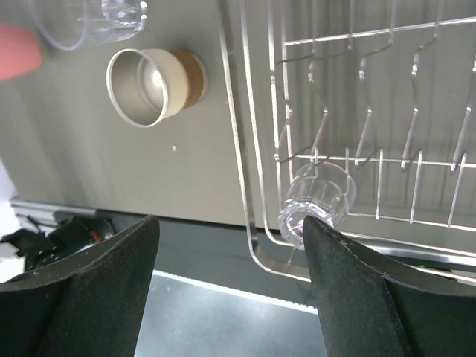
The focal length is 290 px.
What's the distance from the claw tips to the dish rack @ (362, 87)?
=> The gap is 20.1 centimetres.
